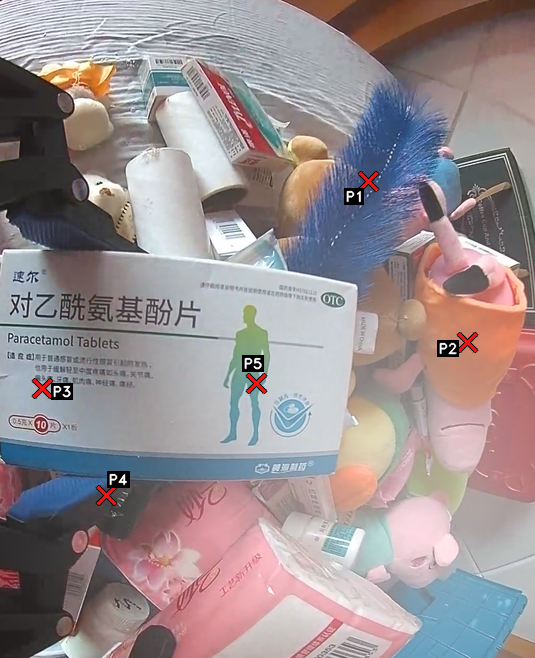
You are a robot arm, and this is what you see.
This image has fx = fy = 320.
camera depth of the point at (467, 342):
7.1 inches.
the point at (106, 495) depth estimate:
3.1 inches.
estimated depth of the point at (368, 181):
6.9 inches.
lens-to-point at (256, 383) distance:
3.9 inches.
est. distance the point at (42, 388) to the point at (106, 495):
1.5 inches.
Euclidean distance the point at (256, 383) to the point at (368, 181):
5.8 inches.
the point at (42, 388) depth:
3.0 inches.
